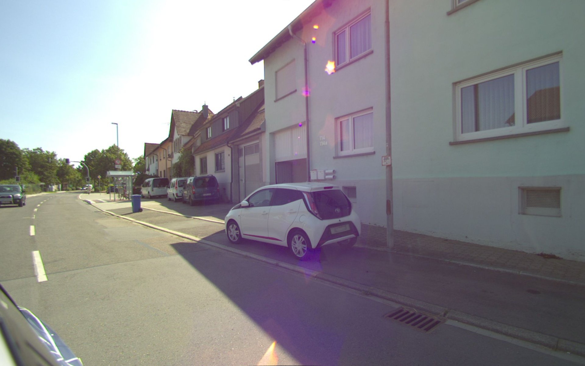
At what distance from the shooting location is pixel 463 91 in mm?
6823

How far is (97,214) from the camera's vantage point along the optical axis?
13986mm

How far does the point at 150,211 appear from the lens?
1439 cm

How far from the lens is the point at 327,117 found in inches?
422

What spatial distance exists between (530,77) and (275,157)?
10.3 meters

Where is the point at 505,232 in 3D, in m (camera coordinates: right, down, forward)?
(4.26, 0.96, 5.96)

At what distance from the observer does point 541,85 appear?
234 inches

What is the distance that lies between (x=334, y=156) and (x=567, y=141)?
20.3ft

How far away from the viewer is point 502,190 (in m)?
6.00

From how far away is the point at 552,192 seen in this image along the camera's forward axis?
5.46 m

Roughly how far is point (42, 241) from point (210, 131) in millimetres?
18858

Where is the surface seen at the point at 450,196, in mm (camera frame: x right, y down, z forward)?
(3690, 325, 6891)

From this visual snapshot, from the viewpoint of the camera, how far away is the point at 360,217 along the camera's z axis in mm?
6466

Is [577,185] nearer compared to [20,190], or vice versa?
[577,185]

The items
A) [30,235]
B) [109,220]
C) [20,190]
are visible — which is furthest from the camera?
[20,190]

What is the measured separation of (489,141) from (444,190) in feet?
4.51

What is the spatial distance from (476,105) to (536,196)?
308 centimetres

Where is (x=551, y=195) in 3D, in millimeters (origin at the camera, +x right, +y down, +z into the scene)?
(4728, 244, 5443)

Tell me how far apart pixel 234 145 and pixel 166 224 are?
9500mm

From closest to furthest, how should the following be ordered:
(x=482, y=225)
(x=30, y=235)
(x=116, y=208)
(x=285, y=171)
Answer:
(x=482, y=225)
(x=30, y=235)
(x=285, y=171)
(x=116, y=208)

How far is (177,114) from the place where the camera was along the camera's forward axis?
109ft

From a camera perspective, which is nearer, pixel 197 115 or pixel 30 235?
pixel 30 235

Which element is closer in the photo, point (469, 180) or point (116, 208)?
point (469, 180)
